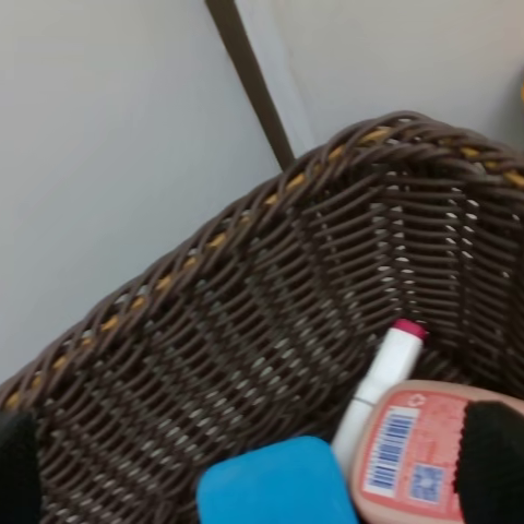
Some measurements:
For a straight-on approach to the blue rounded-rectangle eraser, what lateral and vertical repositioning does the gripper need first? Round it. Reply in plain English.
Slide 2 centimetres right and 8 centimetres down.

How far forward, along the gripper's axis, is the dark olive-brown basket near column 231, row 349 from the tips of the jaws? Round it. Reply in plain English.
Roughly 12 centimetres ahead of the tips.

